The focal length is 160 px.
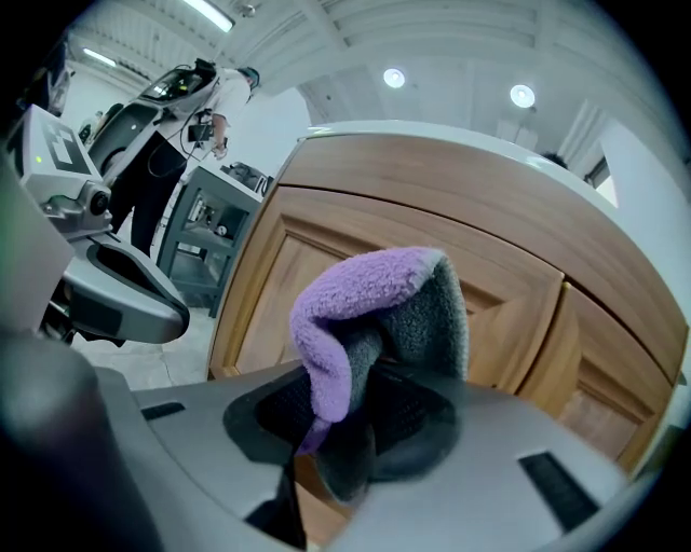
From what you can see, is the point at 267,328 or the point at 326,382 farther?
the point at 267,328

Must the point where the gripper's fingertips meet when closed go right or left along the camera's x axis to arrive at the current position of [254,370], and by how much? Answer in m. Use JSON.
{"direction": "left", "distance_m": 0.091}

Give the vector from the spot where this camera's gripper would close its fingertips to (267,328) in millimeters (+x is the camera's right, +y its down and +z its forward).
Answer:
(-70, -3, 44)

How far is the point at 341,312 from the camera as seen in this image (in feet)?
0.216

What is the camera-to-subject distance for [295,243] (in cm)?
15.3

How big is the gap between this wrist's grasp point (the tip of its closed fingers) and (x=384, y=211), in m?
0.107

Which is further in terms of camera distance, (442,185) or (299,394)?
(442,185)

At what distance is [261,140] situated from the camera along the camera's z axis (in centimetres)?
227.5

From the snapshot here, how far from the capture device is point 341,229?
0.124m

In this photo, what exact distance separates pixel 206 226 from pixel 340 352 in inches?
61.33

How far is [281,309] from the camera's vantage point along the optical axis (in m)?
0.146

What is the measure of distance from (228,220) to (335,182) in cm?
240.0

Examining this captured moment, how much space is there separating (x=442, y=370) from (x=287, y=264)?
0.147 m

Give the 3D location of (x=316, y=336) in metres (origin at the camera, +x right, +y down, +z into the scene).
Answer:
(-0.012, 0.027, 0.071)

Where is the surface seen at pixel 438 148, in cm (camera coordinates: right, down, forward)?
(7.4, -10.2, 9.6)

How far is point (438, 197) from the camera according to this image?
3.67 inches

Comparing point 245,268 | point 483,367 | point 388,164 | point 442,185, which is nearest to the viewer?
point 483,367

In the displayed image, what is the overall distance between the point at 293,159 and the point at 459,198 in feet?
0.616

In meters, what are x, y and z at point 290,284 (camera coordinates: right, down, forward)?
(-0.049, 0.005, 0.146)

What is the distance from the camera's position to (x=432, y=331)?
74mm

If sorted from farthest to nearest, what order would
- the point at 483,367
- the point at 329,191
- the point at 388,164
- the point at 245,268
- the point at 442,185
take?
the point at 245,268, the point at 329,191, the point at 388,164, the point at 442,185, the point at 483,367

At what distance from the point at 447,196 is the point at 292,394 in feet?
0.477

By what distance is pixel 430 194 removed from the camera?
96 millimetres

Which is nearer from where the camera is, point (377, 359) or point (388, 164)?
point (377, 359)

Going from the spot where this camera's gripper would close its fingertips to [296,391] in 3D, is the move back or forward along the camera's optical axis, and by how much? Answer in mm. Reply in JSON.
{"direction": "back", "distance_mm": 38}

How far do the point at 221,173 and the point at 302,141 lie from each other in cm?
73.3

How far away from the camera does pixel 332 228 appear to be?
128 millimetres
